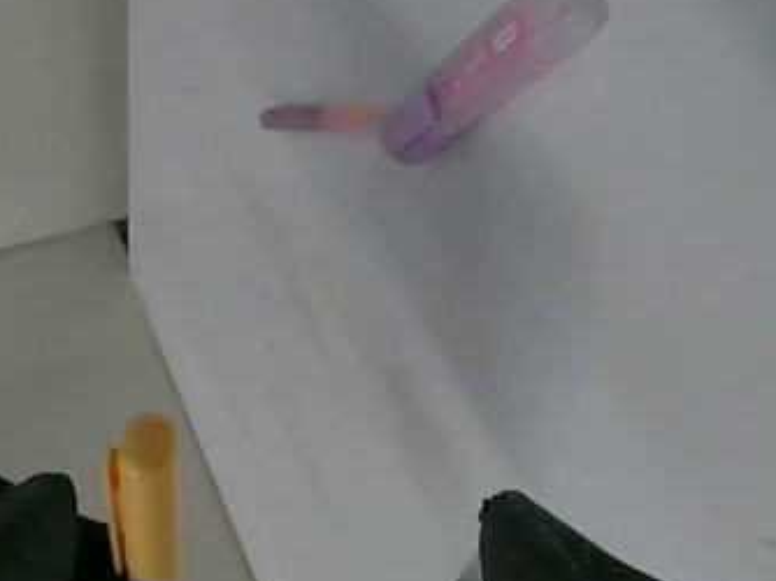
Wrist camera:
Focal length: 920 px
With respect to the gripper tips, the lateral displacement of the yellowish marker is 1.4 inches left.
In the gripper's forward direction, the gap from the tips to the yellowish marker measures 1.8 inches.
